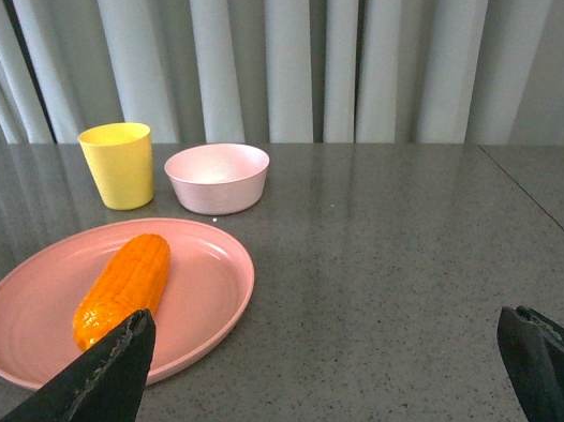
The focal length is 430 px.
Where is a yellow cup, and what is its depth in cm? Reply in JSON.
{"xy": [118, 148], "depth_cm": 44.7}
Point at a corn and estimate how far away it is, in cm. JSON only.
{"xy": [132, 282], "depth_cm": 30.2}
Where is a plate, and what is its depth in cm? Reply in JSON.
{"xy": [25, 330], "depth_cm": 31.7}
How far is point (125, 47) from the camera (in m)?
0.618
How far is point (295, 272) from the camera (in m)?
0.390
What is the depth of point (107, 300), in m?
0.279
